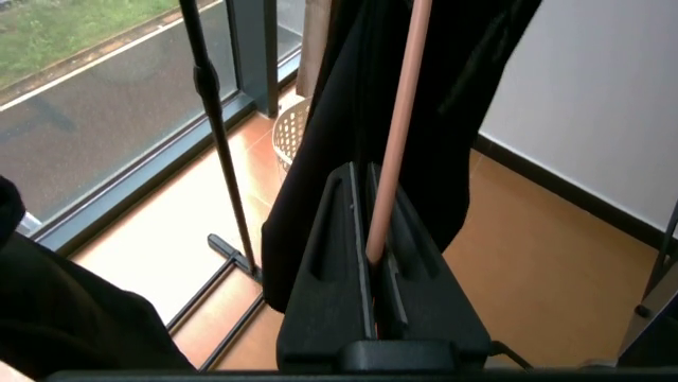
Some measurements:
Prompt: camera to the surface at (x=193, y=105) distance pls
Use cm.
Response: 136.4

Prompt: Quick check: how far is the surface at (x=22, y=77) from the surface at (x=193, y=105)? Use cm.
Response: 57.7

Prompt: Find the depth of the surface at (x=521, y=129). Use cm.
Response: 141.0

Prompt: What distance separates the surface at (x=22, y=77) from the camera? Use cm.
Response: 82.2

Prompt: So how far away from us is the surface at (x=21, y=85) in this picture? Use cm.
Response: 82.8

Prompt: Depth of the surface at (x=236, y=301) from the viewer? Use cm.
Response: 109.7

